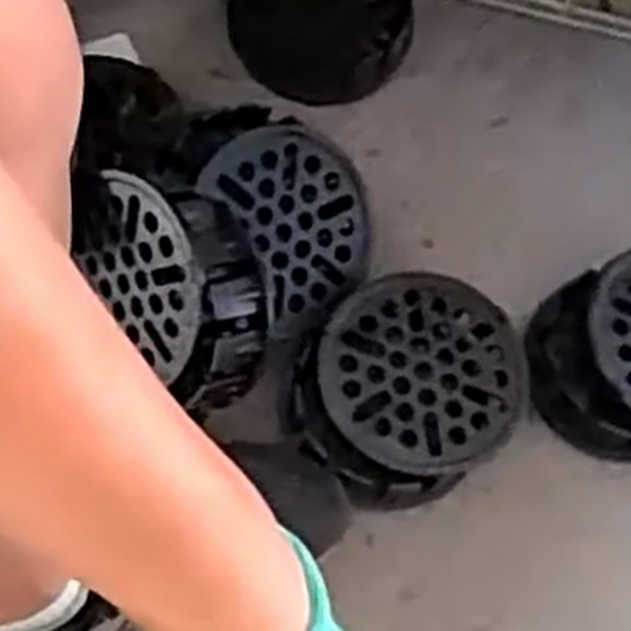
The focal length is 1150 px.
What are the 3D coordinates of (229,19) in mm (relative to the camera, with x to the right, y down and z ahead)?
(-63, -212, 842)

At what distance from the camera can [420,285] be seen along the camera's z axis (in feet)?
2.53

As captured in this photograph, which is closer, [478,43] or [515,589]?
[515,589]

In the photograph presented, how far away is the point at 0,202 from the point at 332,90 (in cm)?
61.2

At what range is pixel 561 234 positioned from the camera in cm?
84.2

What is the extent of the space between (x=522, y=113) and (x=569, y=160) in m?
0.05

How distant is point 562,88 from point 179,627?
0.66 meters

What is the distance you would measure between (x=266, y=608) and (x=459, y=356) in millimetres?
459

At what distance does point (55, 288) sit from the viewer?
28.0cm

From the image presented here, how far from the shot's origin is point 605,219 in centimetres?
84.6

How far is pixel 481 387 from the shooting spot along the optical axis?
74.4 centimetres

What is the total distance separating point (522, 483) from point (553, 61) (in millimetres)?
318

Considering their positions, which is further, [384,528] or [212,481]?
[384,528]

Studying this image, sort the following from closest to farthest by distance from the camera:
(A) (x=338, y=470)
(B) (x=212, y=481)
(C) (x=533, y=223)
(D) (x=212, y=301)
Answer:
(B) (x=212, y=481) → (D) (x=212, y=301) → (A) (x=338, y=470) → (C) (x=533, y=223)

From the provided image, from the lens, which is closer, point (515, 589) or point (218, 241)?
point (218, 241)

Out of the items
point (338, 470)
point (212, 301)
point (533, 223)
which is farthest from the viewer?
point (533, 223)

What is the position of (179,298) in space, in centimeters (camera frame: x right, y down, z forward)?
(-7.8, -1.0, 65.9)

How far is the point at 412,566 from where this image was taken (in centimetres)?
74.4

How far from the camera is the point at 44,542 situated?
0.29 m

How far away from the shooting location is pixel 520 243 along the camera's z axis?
835mm

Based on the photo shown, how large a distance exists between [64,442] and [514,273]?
0.59 m

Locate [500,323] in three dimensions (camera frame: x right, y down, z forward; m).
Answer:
(0.119, 0.006, 0.761)

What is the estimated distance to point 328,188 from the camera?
765 mm
